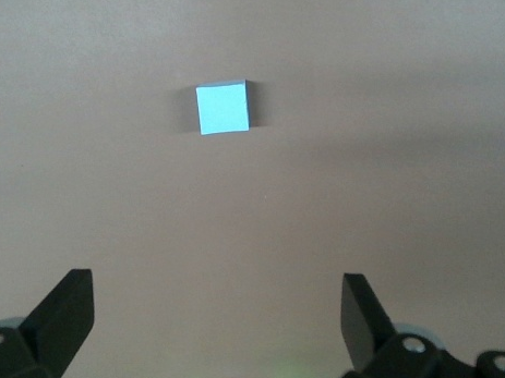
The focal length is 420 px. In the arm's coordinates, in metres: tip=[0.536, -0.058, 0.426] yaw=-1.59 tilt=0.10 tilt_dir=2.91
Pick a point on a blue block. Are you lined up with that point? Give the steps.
Blue block: at (223, 102)
Spot straight below the gripper: (243, 126)
Gap right in the picture ~ -0.024 m
Gap up in the picture ~ 0.039 m
Picture right, in the arm's axes = (cos(yaw), sin(yaw)) = (cos(-1.59), sin(-1.59)) = (-0.019, -1.000)
Picture up, in the arm's axes = (-sin(yaw), cos(yaw)) = (1.000, -0.019)
Move = gap right * picture right + gap up * picture up = -0.024 * (-0.019, -1.000) + 0.039 * (1.000, -0.019) = (0.039, 0.023) m
New position = tip + move = (0.536, -0.058) + (0.039, 0.023) = (0.575, -0.035) m
Length of the move = sqrt(0.039**2 + 0.023**2) = 0.045 m
Lined up (within 0.02 m)? 0.045 >= 0.02, so no
